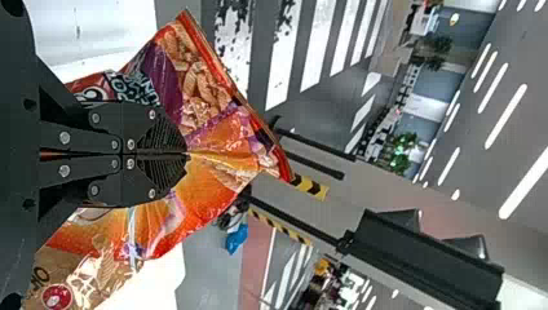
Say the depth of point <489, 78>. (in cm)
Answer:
755.0 centimetres from the camera.
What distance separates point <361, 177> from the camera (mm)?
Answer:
The camera is 2793 millimetres from point <361, 177>.
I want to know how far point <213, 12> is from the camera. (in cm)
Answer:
It's 161.9 centimetres away.
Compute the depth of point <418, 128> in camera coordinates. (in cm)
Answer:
Approximately 1275.5 centimetres.
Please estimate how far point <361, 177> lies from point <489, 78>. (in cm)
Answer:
Estimated: 726.0 centimetres.
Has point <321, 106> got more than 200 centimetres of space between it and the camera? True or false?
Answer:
true
